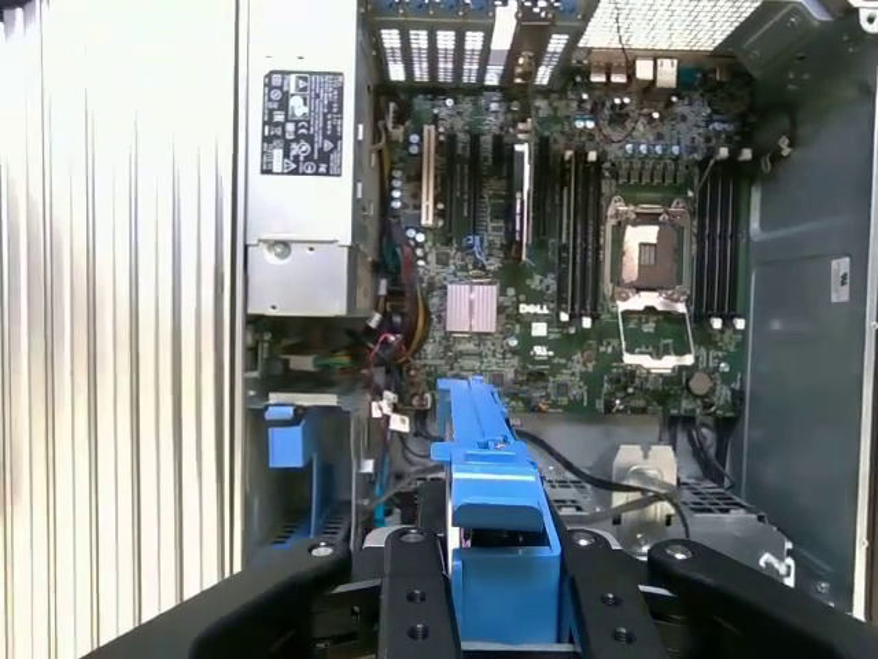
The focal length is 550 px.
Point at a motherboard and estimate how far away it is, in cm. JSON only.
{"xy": [571, 223], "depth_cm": 48.3}
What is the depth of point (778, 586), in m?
0.097
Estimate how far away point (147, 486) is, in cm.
52.2
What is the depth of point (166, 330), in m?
0.520
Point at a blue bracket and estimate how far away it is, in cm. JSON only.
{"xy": [498, 494], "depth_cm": 11.7}
